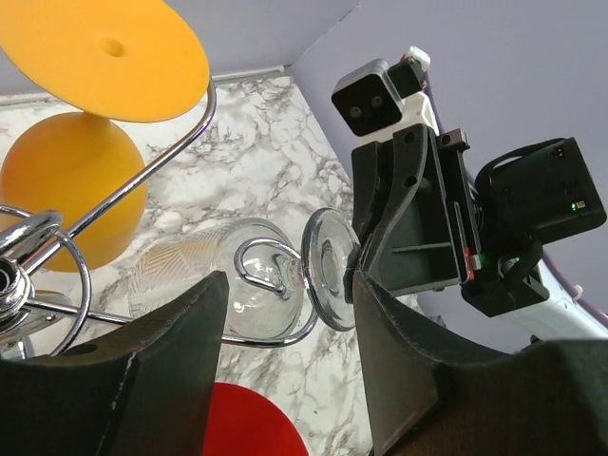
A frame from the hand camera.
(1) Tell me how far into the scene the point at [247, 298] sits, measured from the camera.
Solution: 0.170 m
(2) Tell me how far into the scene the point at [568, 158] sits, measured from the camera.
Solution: 0.255 m
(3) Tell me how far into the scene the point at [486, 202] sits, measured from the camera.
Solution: 0.292 m
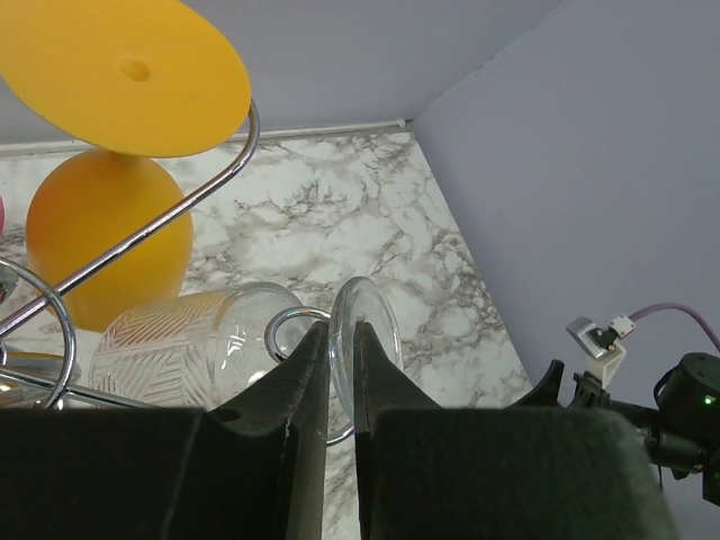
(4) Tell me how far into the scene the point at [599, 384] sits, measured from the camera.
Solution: 0.454 m
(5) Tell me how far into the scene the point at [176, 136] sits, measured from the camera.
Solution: 0.132 m
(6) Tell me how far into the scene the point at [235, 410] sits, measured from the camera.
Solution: 0.077 m
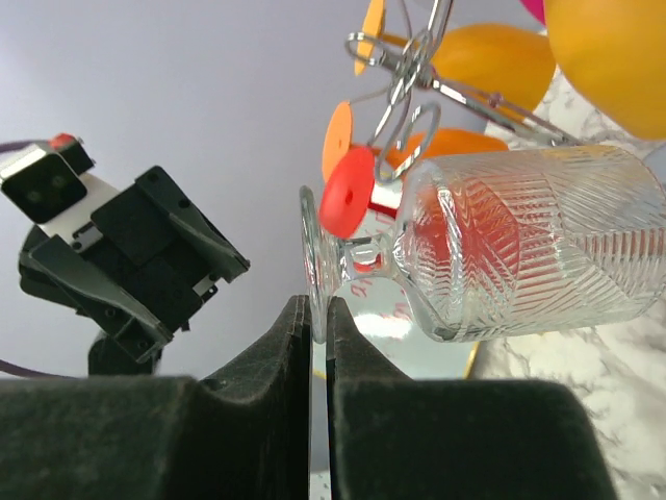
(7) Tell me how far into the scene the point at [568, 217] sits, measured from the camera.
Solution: 0.120 m
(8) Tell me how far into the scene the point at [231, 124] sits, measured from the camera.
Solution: 0.720 m
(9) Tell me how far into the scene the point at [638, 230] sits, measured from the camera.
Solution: 0.121 m
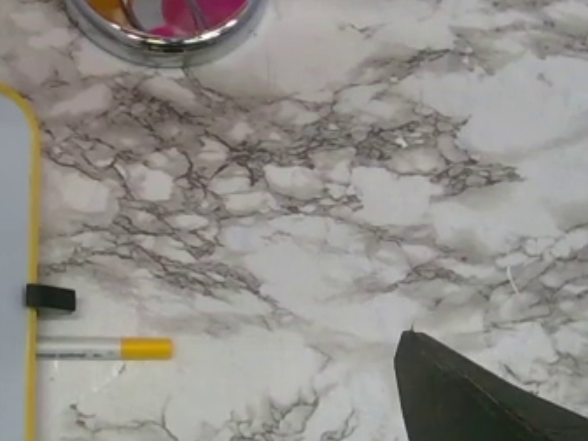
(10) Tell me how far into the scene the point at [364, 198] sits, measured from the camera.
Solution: 0.469 m
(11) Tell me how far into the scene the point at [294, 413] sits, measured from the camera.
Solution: 0.416 m
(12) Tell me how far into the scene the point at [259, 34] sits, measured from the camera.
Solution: 0.487 m
